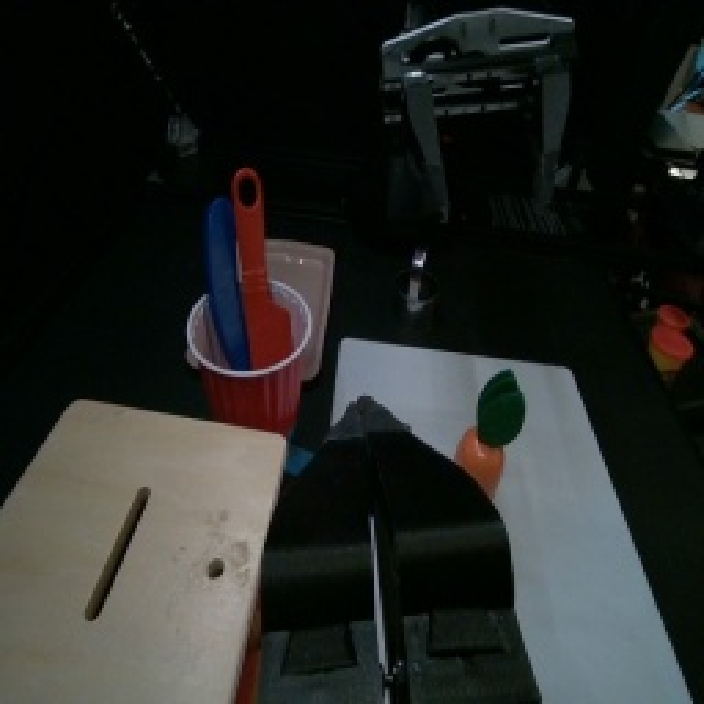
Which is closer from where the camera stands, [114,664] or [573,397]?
[114,664]

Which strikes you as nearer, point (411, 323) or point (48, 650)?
point (48, 650)

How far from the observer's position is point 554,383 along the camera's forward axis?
0.48 metres

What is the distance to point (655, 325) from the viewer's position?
0.79 m

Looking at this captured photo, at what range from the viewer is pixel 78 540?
21.1cm

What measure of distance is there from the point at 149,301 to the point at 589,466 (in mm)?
503

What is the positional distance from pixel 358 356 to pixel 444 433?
0.12 m

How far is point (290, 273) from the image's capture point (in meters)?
0.57

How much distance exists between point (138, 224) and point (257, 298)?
0.36 meters

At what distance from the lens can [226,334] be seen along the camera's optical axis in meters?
0.35

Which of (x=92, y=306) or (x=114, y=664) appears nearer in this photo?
(x=114, y=664)

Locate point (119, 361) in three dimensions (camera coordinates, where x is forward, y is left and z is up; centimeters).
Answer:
(45.3, 24.6, -0.5)

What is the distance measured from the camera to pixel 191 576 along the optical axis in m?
0.21

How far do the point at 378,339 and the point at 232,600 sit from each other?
17.30 inches

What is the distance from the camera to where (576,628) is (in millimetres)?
327

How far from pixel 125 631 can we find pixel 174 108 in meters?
0.73

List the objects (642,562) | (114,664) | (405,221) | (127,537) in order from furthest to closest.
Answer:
(405,221), (642,562), (127,537), (114,664)

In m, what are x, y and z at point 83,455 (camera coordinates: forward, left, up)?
(0.241, 0.152, -0.042)

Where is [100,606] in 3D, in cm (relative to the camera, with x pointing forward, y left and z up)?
(20.0, 11.8, -8.8)

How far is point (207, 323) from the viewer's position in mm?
354

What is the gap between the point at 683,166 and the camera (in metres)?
0.79

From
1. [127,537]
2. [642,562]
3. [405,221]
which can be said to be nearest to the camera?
[127,537]

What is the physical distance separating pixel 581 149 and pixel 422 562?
85.3 centimetres
